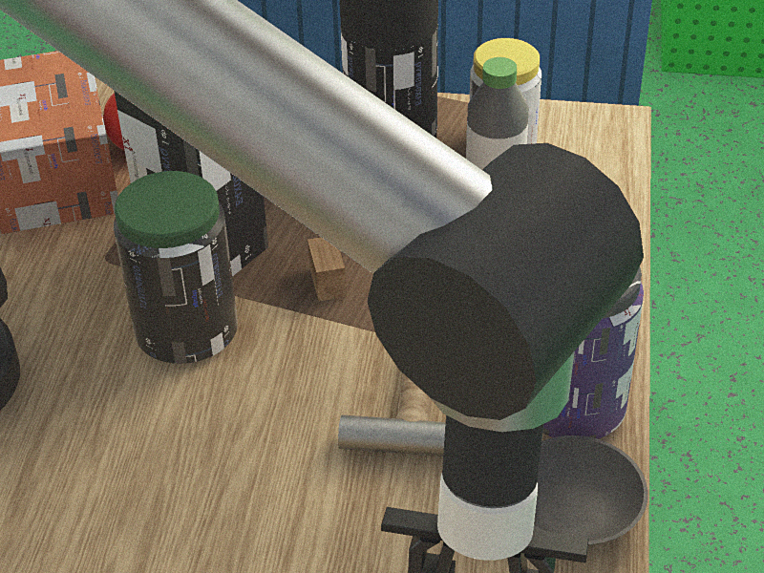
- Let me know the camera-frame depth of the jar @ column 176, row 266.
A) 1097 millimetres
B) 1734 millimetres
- A)
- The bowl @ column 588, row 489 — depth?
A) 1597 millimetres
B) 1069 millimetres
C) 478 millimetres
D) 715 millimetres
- B)
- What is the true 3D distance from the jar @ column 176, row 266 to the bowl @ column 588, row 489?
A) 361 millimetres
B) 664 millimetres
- A)
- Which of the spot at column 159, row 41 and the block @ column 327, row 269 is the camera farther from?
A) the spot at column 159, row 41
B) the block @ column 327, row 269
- B)
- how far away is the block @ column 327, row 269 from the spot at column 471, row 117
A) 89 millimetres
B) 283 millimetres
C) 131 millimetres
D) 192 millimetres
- D)
